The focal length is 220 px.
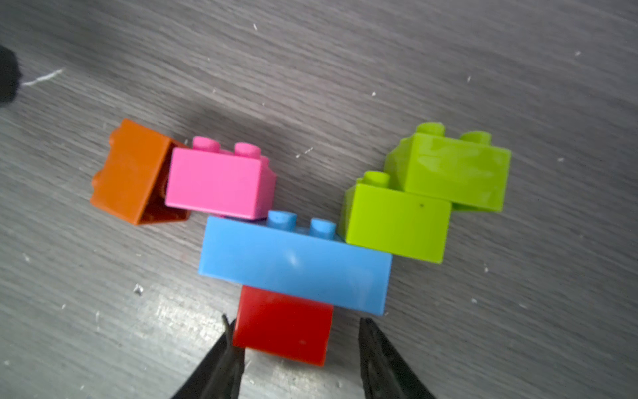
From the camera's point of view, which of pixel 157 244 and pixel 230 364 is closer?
pixel 230 364

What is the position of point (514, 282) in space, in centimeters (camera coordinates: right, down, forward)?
(8.9, 3.3, 9.7)

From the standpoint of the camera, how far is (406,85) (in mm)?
104

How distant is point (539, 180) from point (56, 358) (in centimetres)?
24.1

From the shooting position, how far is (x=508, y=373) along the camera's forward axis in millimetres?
96

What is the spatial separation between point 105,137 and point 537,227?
208 millimetres

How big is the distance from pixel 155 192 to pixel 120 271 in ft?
0.186

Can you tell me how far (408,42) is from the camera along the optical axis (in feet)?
0.343

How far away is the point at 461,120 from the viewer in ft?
0.333

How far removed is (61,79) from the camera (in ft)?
0.379

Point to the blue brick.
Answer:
[297, 266]

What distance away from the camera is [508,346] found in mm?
96

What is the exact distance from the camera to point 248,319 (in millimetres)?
76

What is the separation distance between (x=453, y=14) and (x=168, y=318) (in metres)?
0.189

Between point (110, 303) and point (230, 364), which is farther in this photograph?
point (110, 303)

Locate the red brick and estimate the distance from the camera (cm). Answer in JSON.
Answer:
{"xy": [283, 325], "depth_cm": 7.5}

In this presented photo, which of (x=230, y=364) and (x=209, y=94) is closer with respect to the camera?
(x=230, y=364)

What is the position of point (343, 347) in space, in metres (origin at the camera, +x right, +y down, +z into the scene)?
(0.015, 0.062, 0.101)

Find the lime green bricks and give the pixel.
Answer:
(456, 172)

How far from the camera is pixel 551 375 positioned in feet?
0.311
